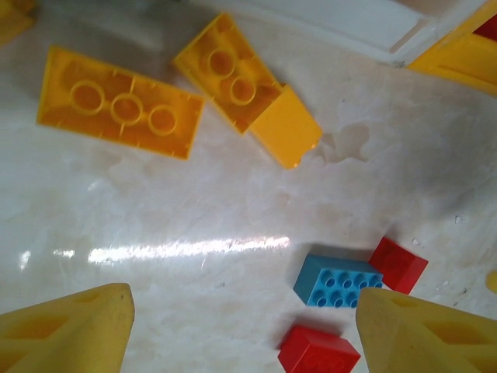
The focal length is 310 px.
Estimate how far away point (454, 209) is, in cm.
27.4
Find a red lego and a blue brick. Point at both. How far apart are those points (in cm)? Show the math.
Red lego: at (309, 350), depth: about 22.9 cm
Blue brick: at (328, 281), depth: about 21.6 cm
Gap in the image plane: about 5.7 cm
Depth gap = 22.9 - 21.6 = 1.3 cm
Distance = sqrt(gap in the image plane^2 + depth gap^2) = sqrt(5.7^2 + 1.3^2) = 5.8 cm
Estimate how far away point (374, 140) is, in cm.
21.5
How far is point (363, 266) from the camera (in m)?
0.240
